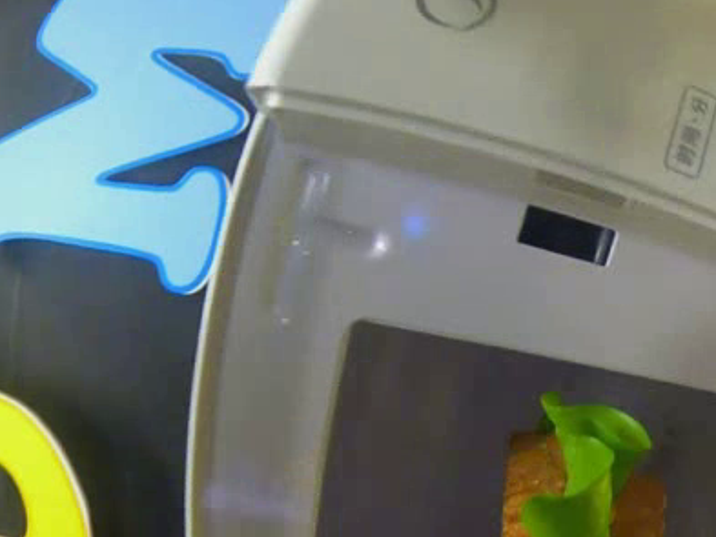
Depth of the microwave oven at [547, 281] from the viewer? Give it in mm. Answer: Roughly 121 mm from the viewpoint.
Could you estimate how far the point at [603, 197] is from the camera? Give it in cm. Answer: Somewhere near 10.4 cm.
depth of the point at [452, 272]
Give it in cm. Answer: The point at [452, 272] sits about 11.9 cm away.
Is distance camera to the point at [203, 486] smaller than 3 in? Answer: no
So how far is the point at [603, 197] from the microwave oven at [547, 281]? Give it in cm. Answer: Best guess: 2.6 cm.
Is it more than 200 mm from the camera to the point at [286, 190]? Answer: no
